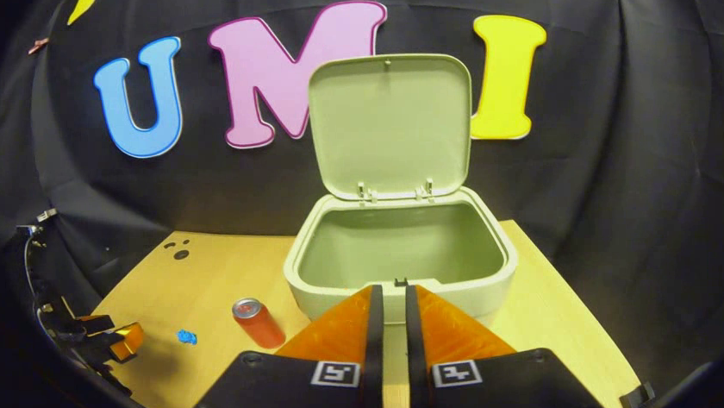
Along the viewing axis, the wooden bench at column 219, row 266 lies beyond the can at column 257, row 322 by 28.5 cm.
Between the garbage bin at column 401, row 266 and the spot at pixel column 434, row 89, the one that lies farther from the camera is the garbage bin at column 401, row 266.
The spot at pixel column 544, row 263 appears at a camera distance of 50.1 cm.
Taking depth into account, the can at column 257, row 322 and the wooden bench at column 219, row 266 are 36.2 cm apart.
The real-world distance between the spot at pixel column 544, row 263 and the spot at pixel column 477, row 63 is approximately 49.4 cm.
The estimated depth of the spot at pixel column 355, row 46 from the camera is 41.3 cm.
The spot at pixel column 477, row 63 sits 41.4 cm from the camera.
